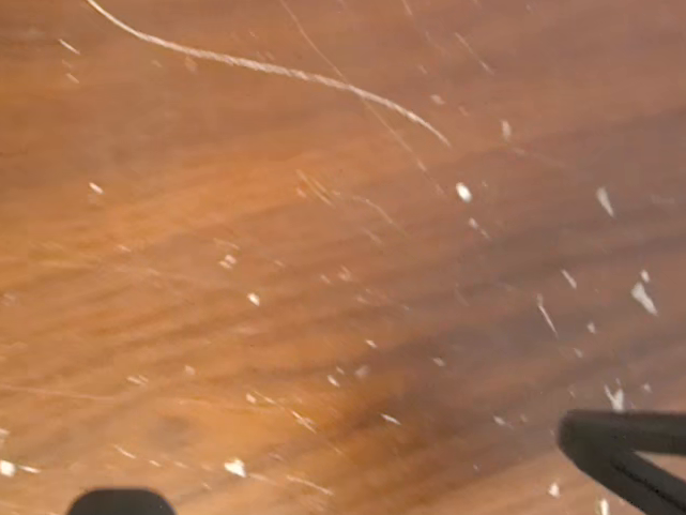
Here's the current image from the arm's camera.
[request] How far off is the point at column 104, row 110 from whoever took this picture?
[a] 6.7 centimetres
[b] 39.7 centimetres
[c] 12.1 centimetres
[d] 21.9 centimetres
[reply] d
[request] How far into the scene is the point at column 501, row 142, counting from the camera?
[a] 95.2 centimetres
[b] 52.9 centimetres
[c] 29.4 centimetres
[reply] c
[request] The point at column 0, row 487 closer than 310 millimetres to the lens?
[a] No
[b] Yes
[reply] b
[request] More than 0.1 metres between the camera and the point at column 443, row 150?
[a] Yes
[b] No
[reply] a
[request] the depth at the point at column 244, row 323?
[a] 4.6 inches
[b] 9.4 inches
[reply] b
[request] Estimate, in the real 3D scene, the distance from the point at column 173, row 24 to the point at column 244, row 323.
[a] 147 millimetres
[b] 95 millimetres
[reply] b
